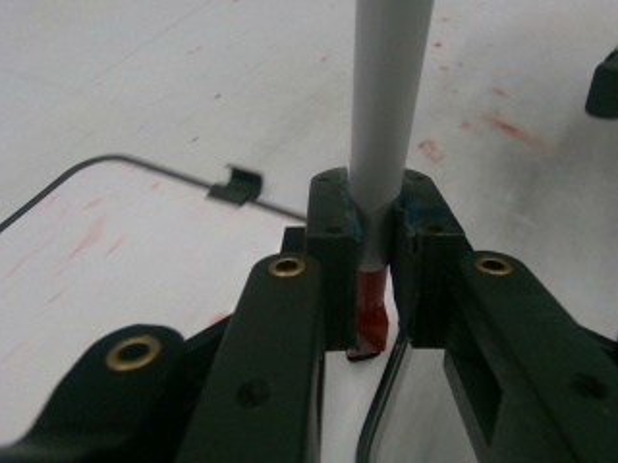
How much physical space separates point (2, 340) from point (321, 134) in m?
0.15

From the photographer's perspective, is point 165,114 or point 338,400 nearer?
point 338,400

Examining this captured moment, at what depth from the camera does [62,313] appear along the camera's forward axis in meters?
0.15

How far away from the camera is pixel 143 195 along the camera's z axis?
0.603ft

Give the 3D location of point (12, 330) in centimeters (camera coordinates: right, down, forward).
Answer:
(-9.7, 3.3, 14.6)

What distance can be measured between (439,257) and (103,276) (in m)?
0.13

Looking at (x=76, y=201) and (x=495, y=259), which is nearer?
(x=495, y=259)

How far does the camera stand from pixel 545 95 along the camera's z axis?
220 mm

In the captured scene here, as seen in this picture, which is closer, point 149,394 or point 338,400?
point 149,394

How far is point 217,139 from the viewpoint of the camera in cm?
21.0

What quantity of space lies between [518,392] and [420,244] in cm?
3.4

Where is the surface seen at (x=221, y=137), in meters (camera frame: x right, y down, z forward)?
(-0.043, -0.046, 0.211)

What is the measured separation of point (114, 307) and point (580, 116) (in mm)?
233

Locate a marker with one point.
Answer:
(383, 143)

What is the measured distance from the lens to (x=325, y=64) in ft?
0.82

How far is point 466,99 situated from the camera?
8.70 inches

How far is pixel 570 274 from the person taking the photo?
5.79 inches

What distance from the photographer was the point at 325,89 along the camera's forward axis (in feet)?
0.77
